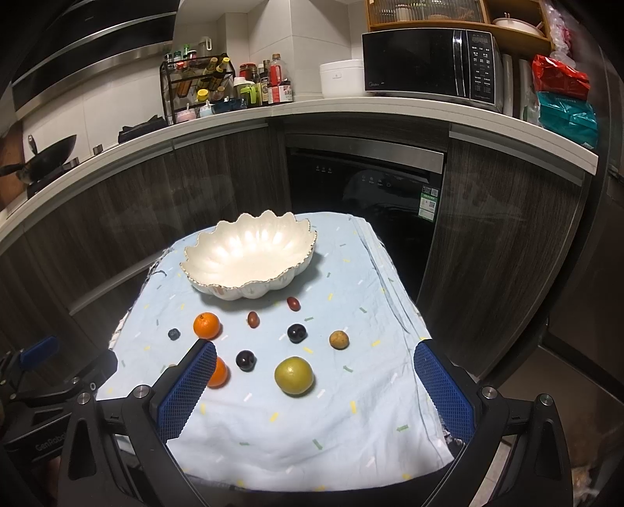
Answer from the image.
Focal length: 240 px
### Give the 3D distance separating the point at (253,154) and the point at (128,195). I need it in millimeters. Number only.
467

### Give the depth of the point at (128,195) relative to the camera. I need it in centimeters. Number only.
54.2

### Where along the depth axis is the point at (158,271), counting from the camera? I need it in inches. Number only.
19.9

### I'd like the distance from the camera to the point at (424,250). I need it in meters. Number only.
0.596

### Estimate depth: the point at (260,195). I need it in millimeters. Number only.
898

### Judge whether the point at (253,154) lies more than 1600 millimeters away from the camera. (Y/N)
N

